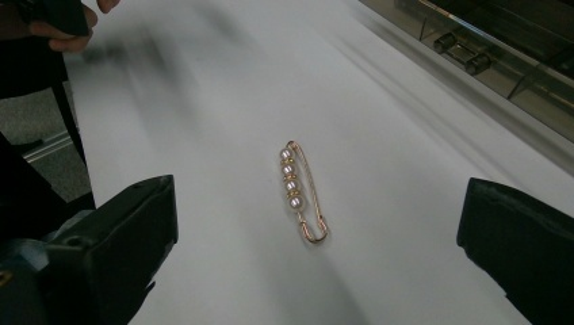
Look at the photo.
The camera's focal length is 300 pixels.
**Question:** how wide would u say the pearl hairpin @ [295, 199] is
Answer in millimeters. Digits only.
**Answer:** 19

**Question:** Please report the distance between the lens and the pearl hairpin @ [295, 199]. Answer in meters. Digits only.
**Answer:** 0.192

